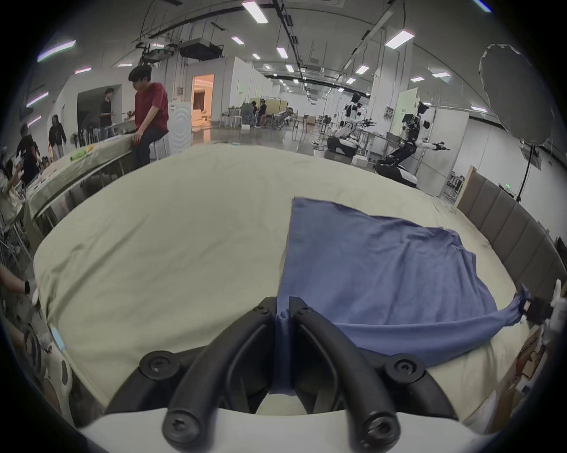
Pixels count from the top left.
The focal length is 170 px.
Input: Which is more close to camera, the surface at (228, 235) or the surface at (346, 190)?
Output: The surface at (228, 235).
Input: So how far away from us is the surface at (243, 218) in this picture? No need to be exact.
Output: 14 inches.
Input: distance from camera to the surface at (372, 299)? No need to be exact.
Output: 9 inches.
